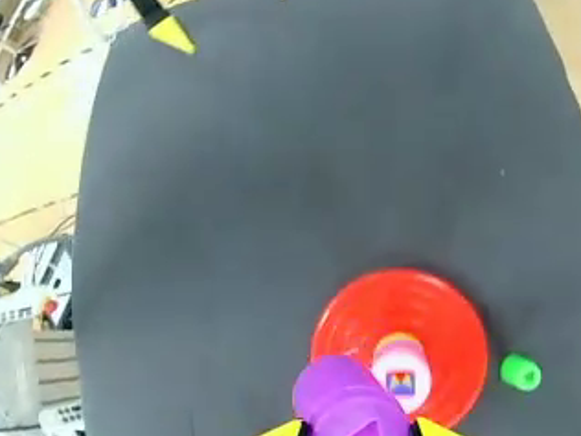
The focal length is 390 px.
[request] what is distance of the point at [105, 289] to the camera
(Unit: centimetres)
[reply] ~47.9 cm
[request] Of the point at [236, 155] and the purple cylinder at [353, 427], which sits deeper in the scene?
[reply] the point at [236, 155]
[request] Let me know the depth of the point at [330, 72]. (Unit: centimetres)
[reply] ~45.4 cm
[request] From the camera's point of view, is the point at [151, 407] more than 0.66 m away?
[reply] no
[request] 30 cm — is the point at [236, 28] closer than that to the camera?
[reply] no
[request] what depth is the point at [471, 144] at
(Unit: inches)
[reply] ~15.1 in
